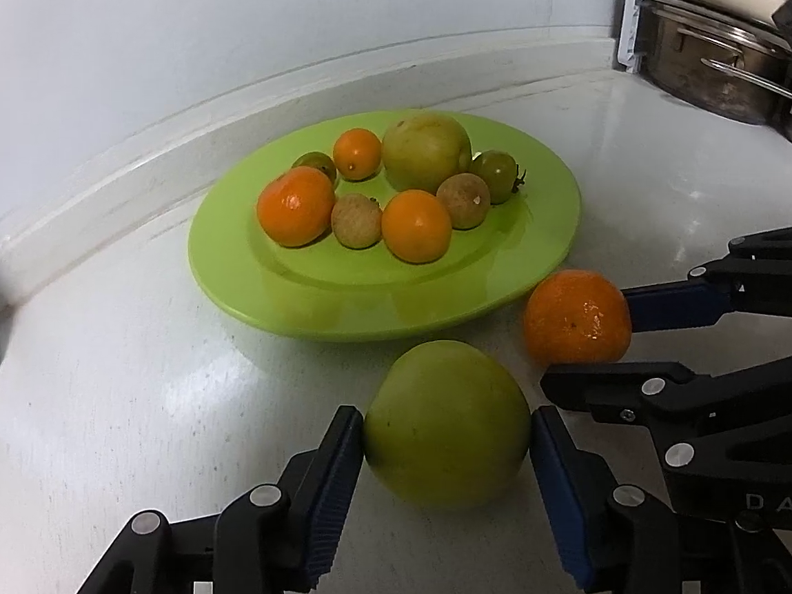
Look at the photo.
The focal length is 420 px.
Would moving the gripper leftward in the image take it from the green apple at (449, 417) toward the orange at (575, 317)?
A. yes B. no
B
To close the gap between the green apple and the orange at (575, 317) by moving only the green apple, which way should the arm slide it in the image, left or right?
A. right B. left
A
If the photo were rotated 90 degrees clockwise, which would be further left: the green apple or the orange at (575, 317)?
A. the orange B. the green apple
B
